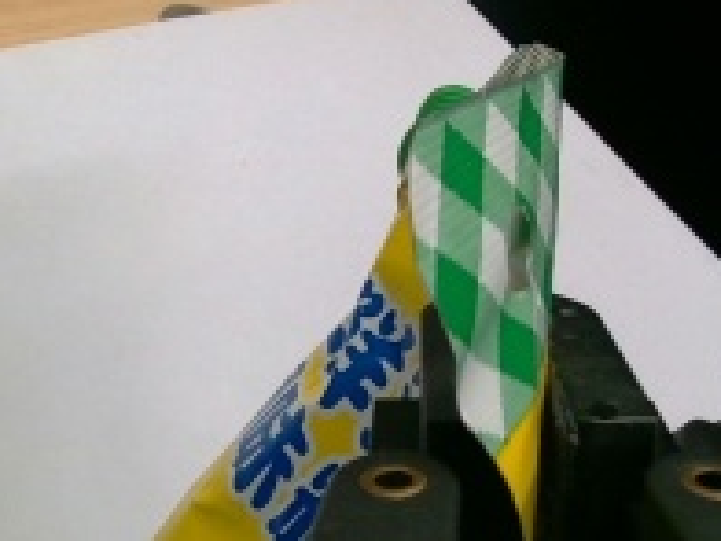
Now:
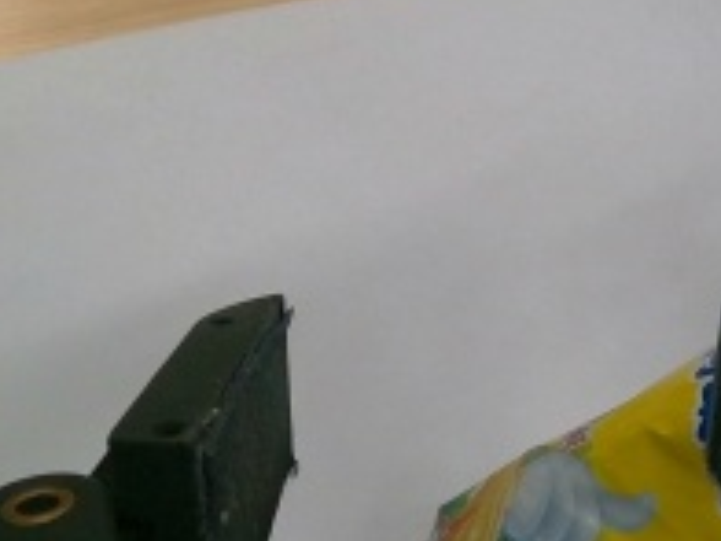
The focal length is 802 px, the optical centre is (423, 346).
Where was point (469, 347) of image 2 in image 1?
[136, 480]
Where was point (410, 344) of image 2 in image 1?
[56, 486]
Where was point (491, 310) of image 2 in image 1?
[168, 430]
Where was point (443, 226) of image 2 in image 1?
[111, 331]
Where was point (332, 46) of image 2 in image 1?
out of view
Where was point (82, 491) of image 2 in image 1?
on the gripper
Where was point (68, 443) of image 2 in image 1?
out of view
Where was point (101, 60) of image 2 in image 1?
out of view
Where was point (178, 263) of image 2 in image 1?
out of view
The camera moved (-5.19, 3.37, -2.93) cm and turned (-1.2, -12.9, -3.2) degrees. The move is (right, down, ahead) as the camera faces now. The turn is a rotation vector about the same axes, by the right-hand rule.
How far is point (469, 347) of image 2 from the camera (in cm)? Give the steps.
In image 1: (136, 480)
Lens distortion: small
Without the rotation = (136, 480) rotated by (1.2, 12.9, 3.2) degrees = (322, 446)
Shift in x = 322 − 469 = -147 px
Pixels from centre = 322 − 423 = -101 px
Depth = (focal length × move right − pixels from centre × move ahead) ÷ shift = (802 × (-5.19) − (-101) × (-2.93)) ÷ (-147) = (-4162.38 − 295.93) ÷ (-147) = -4458.31 ÷ (-147) = 30.3 cm
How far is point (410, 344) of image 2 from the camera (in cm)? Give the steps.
In image 1: (56, 486)
Lens distortion: small
Without the rotation = (56, 486) rotated by (1.2, 12.9, 3.2) degrees = (252, 445)
Shift in x = 252 − 410 = -158 px
Pixels from centre = 252 − 423 = -171 px
Depth = (focal length × move right − pixels from centre × move ahead) ÷ shift = (802 × (-5.19) − (-171) × (-2.93)) ÷ (-158) = (-4162.38 − 501.03) ÷ (-158) = -4663.41 ÷ (-158) = 29.5 cm
